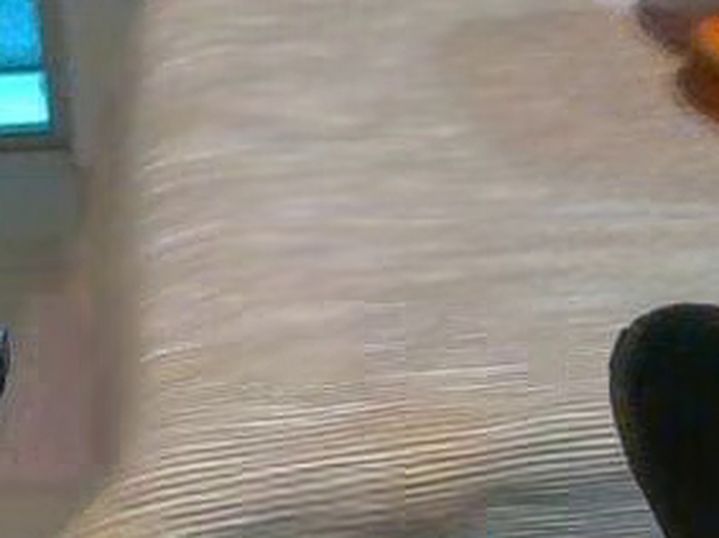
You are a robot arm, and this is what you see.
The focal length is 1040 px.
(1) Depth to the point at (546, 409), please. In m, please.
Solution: 0.162 meters.
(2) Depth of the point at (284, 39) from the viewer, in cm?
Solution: 35.1 centimeters.
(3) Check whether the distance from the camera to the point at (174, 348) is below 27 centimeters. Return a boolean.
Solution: True
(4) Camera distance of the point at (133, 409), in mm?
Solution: 160 millimeters.
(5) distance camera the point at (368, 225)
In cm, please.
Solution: 21.8 centimeters.
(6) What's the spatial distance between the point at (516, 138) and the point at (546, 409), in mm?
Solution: 119 millimeters.
